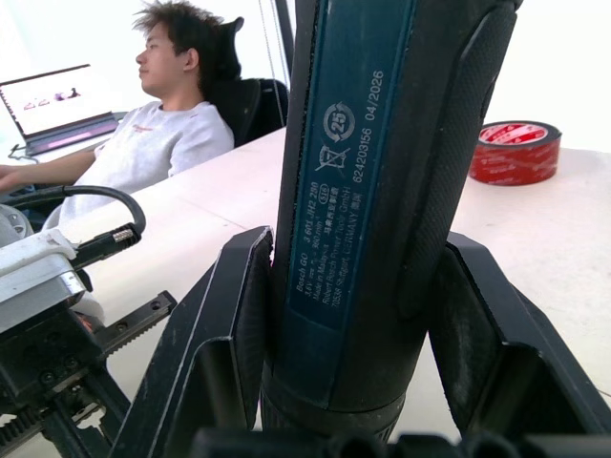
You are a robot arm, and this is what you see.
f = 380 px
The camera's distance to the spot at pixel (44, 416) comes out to 14.4cm.
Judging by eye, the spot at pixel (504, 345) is 5.7cm from the camera.
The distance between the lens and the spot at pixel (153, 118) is 95.1cm.
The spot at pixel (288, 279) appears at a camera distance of 7.3cm.
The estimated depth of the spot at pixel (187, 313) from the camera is 6.4cm.
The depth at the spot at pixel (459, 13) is 5.4cm.
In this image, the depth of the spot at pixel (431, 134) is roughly 5.9cm.
